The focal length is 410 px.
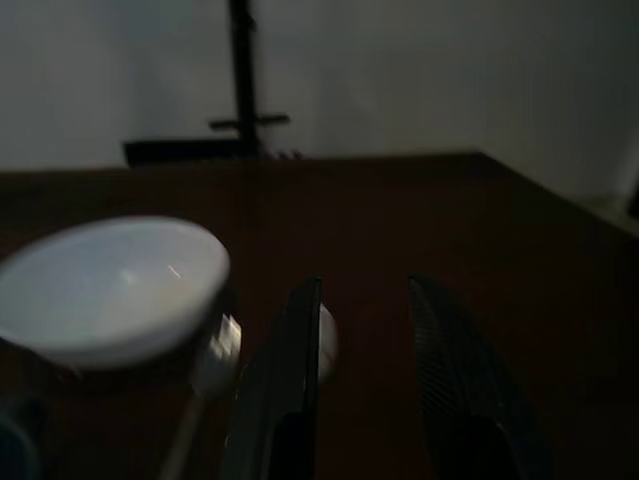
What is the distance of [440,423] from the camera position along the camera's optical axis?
0.07 m

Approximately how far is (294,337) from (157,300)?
10.83 inches

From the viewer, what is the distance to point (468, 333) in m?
0.08

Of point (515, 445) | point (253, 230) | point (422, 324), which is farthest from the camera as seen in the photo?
point (253, 230)

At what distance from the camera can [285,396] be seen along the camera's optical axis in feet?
0.22

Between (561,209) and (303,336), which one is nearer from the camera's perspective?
(303,336)

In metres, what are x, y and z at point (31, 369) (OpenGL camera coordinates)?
(-0.194, -0.090, -0.270)

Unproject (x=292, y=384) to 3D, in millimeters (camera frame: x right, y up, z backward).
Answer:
(-5, -26, -70)

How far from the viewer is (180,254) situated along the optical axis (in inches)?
13.14

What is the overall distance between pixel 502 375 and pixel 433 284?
3.0 centimetres

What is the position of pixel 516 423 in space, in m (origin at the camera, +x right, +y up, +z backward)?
(0.031, -0.030, -0.065)

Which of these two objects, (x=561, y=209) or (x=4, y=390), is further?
(x=561, y=209)

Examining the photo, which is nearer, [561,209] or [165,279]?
[165,279]

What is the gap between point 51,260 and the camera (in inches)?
12.10

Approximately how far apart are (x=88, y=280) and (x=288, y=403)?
30.7cm

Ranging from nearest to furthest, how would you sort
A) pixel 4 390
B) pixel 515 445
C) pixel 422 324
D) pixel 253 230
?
1. pixel 515 445
2. pixel 422 324
3. pixel 4 390
4. pixel 253 230

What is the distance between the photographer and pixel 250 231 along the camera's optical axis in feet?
1.48

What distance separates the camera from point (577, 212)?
0.52 m

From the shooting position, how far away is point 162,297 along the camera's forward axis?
0.32m

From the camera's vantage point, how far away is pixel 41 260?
0.30 metres

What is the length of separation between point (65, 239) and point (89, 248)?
0.02 metres

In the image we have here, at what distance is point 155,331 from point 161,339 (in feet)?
0.04

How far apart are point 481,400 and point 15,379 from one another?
0.31 meters
